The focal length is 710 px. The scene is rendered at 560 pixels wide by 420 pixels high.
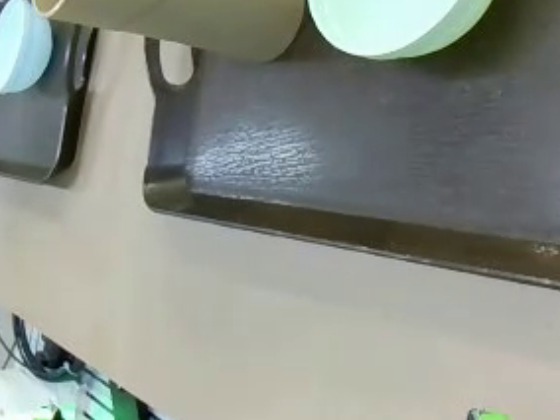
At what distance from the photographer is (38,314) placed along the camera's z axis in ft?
2.435

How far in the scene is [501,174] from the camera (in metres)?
0.342

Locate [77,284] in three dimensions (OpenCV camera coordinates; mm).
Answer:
(-195, 72, 672)

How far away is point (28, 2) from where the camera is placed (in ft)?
2.414

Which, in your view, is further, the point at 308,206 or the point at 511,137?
the point at 308,206

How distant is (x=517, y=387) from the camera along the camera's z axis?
32.2 cm

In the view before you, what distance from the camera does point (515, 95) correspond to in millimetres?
339

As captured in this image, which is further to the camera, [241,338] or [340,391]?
[241,338]

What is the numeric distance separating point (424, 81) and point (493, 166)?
0.220 feet

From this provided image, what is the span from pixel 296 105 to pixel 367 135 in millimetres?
67

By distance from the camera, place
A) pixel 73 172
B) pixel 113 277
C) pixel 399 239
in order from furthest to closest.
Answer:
1. pixel 73 172
2. pixel 113 277
3. pixel 399 239

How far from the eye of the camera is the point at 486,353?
1.112 feet

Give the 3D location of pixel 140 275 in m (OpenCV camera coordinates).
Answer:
(-0.116, 0.054, 0.587)

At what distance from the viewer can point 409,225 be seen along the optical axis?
381mm

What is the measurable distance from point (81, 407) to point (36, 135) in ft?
1.274

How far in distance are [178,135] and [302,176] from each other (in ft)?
0.467

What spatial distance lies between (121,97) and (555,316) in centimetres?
46.2

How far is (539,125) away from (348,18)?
0.113 m

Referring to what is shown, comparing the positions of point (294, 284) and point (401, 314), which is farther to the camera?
point (294, 284)

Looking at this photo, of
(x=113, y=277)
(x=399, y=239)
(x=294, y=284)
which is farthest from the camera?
(x=113, y=277)

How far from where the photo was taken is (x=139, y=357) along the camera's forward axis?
22.67 inches

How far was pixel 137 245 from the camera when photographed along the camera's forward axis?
1.957 ft

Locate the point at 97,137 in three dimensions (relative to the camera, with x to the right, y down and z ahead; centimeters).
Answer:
(-17.7, -7.1, 67.9)
